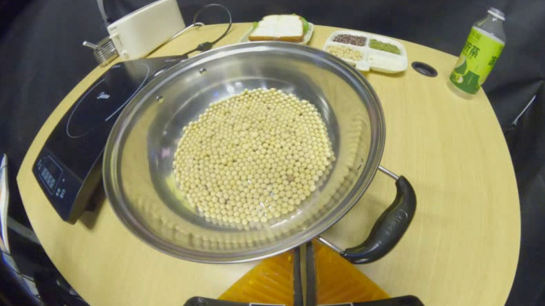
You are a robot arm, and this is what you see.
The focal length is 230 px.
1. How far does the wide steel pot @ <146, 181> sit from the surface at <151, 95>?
Approx. 11.5 centimetres
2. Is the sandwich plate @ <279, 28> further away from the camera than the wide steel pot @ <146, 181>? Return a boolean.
True
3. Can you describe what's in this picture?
A wide metal pan holding many round, pale beans sits on a light wooden table, surrounded by a black cooktop, a sandwich, a divided dish and a green-labelled bottle.
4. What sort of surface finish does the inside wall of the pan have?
Smooth, shiny metal
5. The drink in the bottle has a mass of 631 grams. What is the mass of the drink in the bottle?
The drink in the bottle has a mass of 631 grams.
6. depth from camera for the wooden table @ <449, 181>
Approx. 19.8 centimetres
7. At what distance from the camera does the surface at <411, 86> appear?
Approx. 30.2 centimetres
